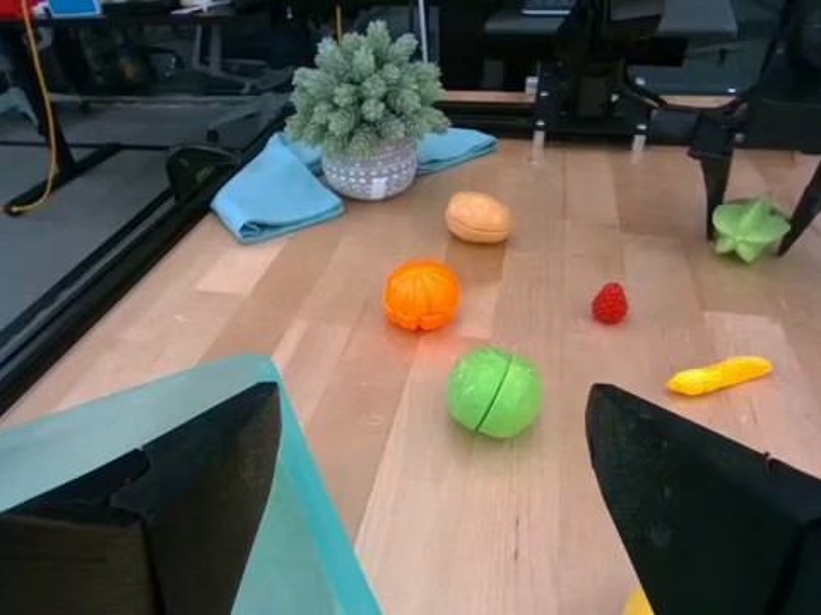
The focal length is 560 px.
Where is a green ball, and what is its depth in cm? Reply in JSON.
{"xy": [495, 385], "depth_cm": 28.5}
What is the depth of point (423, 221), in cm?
50.3
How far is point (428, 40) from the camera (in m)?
0.92
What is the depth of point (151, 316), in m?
0.41
